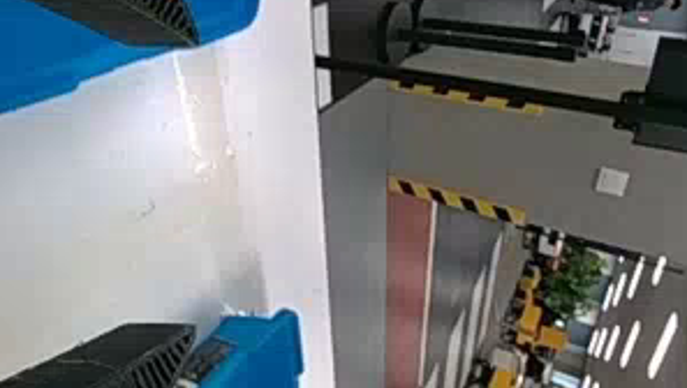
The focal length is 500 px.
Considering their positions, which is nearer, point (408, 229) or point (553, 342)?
point (408, 229)

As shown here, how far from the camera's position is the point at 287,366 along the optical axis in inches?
23.76

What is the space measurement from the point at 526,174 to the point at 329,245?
1044mm

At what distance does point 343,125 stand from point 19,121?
78.52 inches

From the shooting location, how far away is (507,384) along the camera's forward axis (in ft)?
25.797

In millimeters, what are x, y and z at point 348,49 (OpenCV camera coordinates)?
(24, -633, 2181)

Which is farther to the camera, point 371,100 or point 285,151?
point 371,100

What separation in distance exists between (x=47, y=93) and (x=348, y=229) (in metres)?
2.409

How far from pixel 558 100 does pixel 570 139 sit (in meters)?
0.860

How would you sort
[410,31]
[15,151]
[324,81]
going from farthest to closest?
[410,31], [324,81], [15,151]

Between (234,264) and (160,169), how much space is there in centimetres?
16.3

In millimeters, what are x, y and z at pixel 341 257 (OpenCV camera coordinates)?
(-7, 338, 2684)

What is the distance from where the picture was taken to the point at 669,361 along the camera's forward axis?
18.726ft

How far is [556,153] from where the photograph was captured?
2.311m

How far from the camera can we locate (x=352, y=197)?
258.1cm

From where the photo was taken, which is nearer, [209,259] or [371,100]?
[209,259]

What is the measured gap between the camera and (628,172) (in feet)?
7.144

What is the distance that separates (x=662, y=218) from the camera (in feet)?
7.184

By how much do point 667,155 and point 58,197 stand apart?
2.333m

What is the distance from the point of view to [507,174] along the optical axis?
2494mm

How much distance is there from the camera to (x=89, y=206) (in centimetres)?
39.6

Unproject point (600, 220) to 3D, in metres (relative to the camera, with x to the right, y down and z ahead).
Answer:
(1.252, 0.130, 2.354)

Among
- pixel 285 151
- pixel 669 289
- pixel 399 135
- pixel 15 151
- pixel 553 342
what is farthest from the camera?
pixel 553 342
